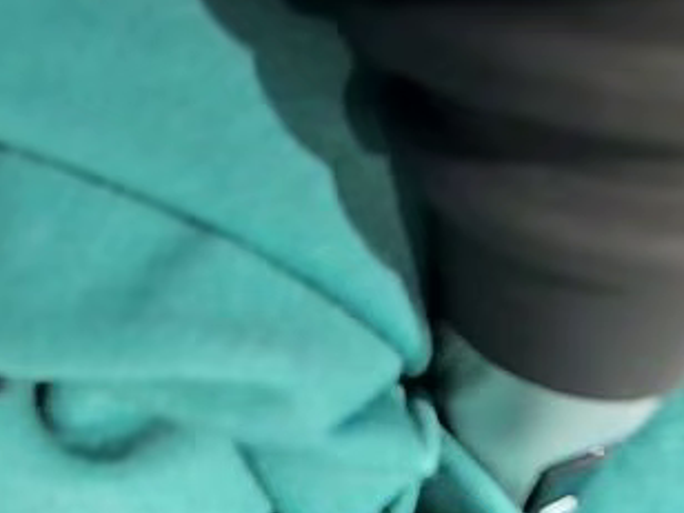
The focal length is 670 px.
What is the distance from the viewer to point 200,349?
0.073 meters

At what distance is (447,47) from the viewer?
71 millimetres

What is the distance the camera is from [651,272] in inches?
3.24

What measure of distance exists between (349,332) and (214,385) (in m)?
0.018

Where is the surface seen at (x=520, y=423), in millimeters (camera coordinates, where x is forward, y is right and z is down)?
(101, 24, 23)

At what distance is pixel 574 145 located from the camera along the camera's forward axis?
0.076 metres

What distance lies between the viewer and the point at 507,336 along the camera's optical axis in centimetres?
9.4

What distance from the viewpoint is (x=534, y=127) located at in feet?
0.249

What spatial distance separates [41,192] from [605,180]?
0.200 ft

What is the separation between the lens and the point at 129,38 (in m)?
0.072

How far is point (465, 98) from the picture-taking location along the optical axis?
74mm

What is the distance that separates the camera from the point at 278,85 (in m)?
0.079

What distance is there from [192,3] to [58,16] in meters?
0.015

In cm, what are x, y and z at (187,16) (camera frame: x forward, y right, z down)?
(7.5, -1.8, -2.8)

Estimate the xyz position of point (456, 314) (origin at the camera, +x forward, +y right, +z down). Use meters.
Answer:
(0.095, 0.015, 0.008)

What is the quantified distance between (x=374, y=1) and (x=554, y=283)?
39mm
